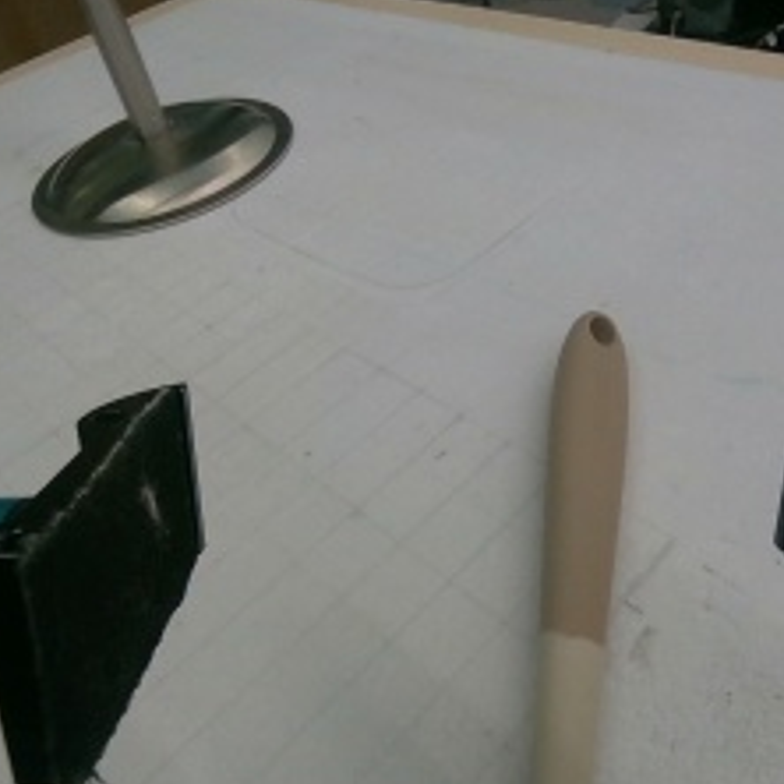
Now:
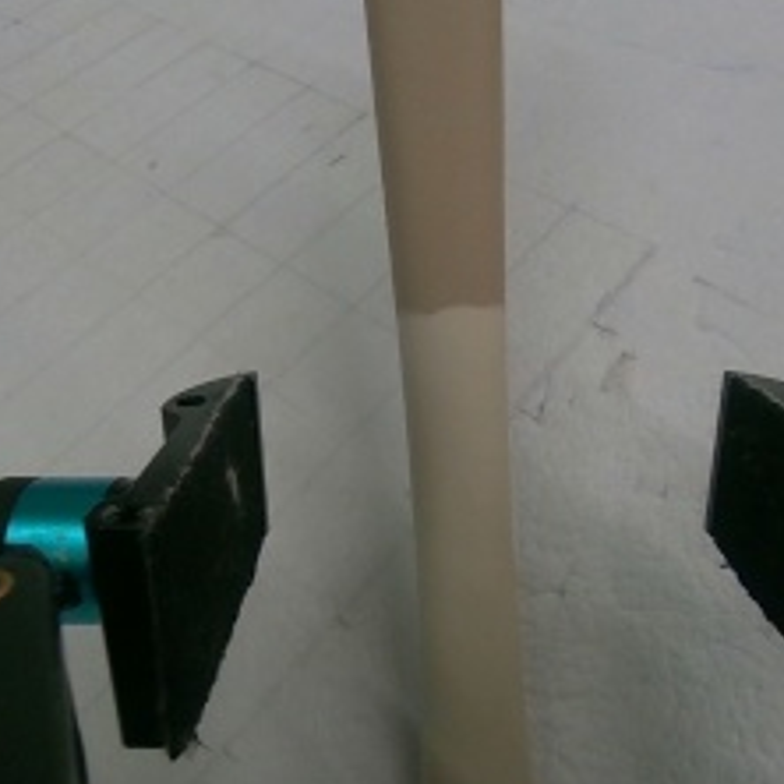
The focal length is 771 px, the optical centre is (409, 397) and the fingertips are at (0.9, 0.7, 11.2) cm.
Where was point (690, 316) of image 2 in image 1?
[699, 599]
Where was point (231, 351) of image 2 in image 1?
[362, 613]
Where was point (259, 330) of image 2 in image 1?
[384, 597]
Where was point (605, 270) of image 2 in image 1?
[636, 557]
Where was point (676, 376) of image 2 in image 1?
[685, 651]
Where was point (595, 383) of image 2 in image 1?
[624, 652]
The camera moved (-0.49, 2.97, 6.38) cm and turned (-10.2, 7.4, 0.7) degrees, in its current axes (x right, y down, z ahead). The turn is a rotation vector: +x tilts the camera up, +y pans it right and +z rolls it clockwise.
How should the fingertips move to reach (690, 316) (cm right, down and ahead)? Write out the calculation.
In image 1: (699, 599)
Lens distortion: small
With the camera's turn undone = (699, 599) rotated by (10.2, -7.4, -0.7) degrees = (585, 450)
Disparity in y = 450 - 316 = 134 px
Pixels from centre = 450 - 397 = 53 px
Depth = (focal length · move down - pixels from centre · move ahead) / disparity = (771 · 2.97 - 53 · 6.38) / 134 = (2289.87 - 338.14) / 134 = 1951.73 / 134 = 14.6 cm
Right of the camera = (x - centre x) · depth / focal length = (690 - 409) · 14.6 / 771 = 5.3 cm
Down from the camera = (y - centre y) · depth / focal length = (316 - 397) · 14.6 / 771 = -1.5 cm
Offset = (right, down, depth) - fingertips = (5.3, -1.5, 14.6) - (0.9, 0.7, 11.2) = (4.4, -2.2, 3.4) cm
Would closing now pinch that exact spot? no
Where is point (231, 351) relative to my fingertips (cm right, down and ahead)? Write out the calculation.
In image 1: (362, 613)
Lens distortion: small
With the camera's turn undone = (362, 613) rotated by (10.2, -7.4, -0.7) degrees = (265, 474)
Disparity in y = 474 - 351 = 123 px
Pixels from centre = 474 - 397 = 77 px
Depth = (focal length · move down - pixels from centre · move ahead) / disparity = (771 · 2.97 - 77 · 6.38) / 123 = (2289.87 - 491.26) / 123 = 1798.61 / 123 = 14.6 cm
Right of the camera = (x - centre x) · depth / focal length = (231 - 409) · 14.6 / 771 = -3.4 cm
Down from the camera = (y - centre y) · depth / focal length = (351 - 397) · 14.6 / 771 = -0.9 cm
Offset = (right, down, depth) - fingertips = (-3.4, -0.9, 14.6) - (0.9, 0.7, 11.2) = (-4.3, -1.6, 3.4) cm
Would closing now pinch that exact spot? no
